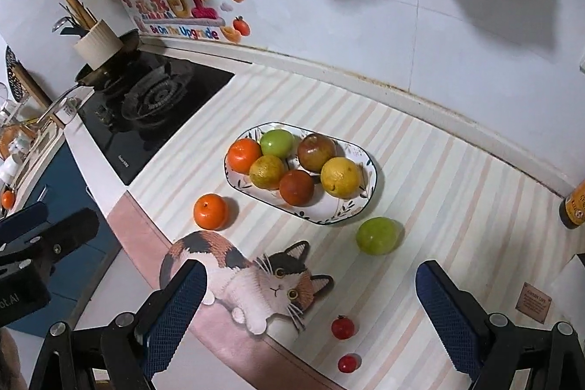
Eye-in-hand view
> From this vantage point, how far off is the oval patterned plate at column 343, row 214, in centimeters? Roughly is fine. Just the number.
41
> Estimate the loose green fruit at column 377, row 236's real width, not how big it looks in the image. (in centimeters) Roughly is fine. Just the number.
6
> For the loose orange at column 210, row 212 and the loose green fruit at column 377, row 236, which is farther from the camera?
loose orange
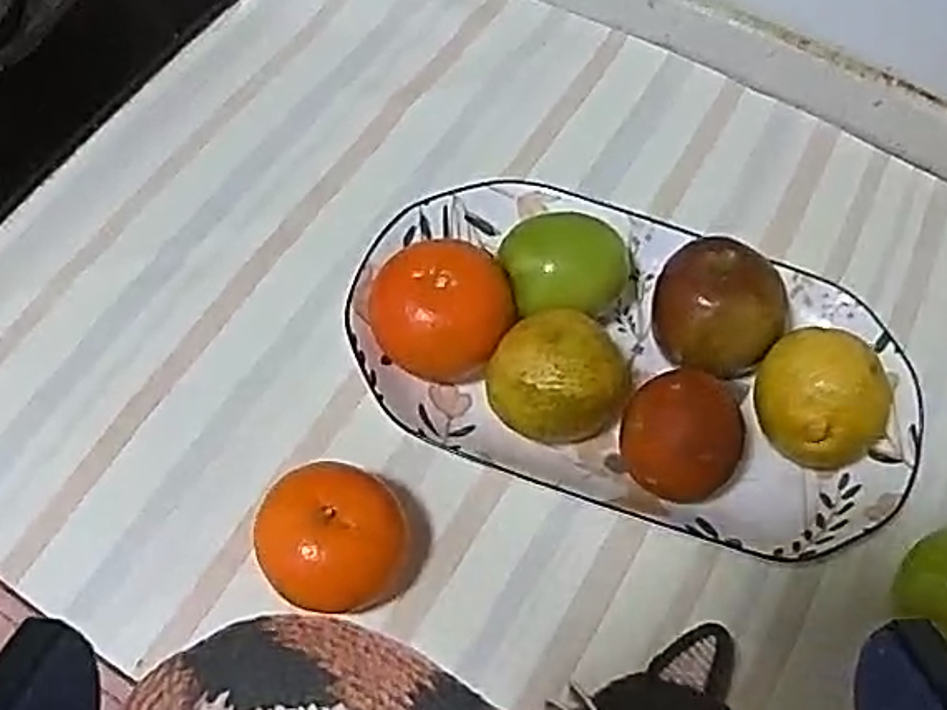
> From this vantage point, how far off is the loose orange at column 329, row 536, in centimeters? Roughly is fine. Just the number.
39
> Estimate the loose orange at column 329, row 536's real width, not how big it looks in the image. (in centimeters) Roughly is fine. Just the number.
7
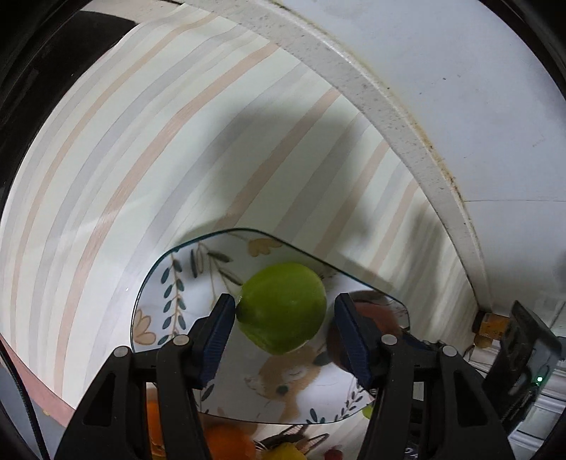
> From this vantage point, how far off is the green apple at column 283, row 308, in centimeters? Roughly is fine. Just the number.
12
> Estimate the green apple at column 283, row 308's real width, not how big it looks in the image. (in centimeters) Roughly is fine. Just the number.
6
